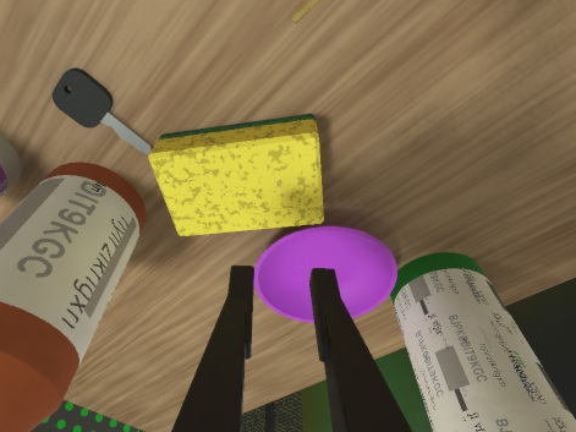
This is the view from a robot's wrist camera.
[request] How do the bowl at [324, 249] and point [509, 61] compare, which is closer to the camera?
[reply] Point [509, 61]
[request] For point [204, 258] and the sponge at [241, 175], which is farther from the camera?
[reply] Point [204, 258]
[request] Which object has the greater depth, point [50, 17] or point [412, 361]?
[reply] Point [412, 361]
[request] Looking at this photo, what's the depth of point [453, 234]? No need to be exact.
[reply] 24 cm
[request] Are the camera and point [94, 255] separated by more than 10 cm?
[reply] Yes
